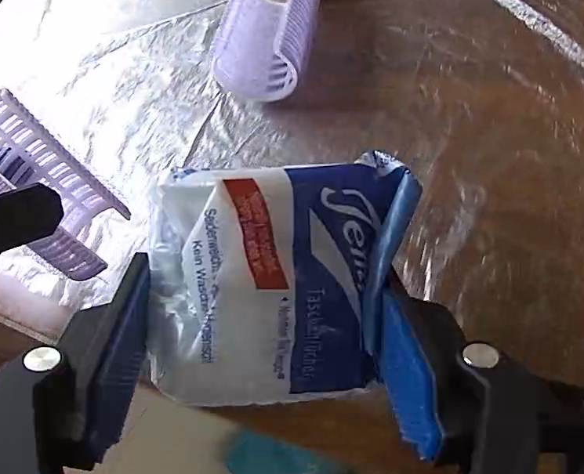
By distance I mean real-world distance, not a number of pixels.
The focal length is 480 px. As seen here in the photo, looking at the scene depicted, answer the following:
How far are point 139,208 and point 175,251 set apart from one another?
0.386 ft

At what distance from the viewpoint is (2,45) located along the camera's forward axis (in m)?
0.33

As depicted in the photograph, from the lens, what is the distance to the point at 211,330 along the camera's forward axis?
9.8 centimetres

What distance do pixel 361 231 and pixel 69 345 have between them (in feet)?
0.21

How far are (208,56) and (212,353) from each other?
18.8 centimetres

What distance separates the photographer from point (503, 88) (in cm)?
18.1

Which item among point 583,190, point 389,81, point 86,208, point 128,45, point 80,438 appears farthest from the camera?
point 128,45

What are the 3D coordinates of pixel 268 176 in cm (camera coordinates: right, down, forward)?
(-0.5, -1.3, 10.0)

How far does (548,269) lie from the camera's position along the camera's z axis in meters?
0.15

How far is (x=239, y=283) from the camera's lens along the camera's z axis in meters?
0.10

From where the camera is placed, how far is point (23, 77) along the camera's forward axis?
29.1 cm

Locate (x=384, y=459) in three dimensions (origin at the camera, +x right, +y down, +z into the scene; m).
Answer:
(0.029, 0.071, 0.140)

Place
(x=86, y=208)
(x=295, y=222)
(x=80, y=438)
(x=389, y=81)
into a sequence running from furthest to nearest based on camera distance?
1. (x=389, y=81)
2. (x=86, y=208)
3. (x=295, y=222)
4. (x=80, y=438)

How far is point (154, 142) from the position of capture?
0.22 meters

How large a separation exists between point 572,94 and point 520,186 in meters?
0.05

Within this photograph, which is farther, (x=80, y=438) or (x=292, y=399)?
(x=292, y=399)

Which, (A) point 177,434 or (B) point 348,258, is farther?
(A) point 177,434

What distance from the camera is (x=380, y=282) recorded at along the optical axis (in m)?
0.10

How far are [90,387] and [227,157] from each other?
0.14 m

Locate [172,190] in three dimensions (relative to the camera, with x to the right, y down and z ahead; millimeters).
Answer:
(-25, -9, 100)

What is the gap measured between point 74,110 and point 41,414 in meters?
0.23

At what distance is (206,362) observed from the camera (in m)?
0.10

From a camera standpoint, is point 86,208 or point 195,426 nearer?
point 86,208
